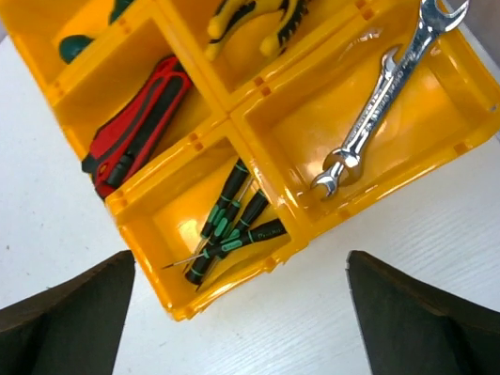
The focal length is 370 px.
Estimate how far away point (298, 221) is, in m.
0.287
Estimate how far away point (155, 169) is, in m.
0.320
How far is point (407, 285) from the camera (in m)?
0.103
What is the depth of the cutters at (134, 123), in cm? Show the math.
True span ≈ 5.0 cm
Endpoints: (120, 111), (157, 144)
Span in the image = √((157 - 120)² + (144 - 111)²) = 50 px
Depth = focal length · true span / span in the image = 370 · 5.0 / 50 = 37.0 cm
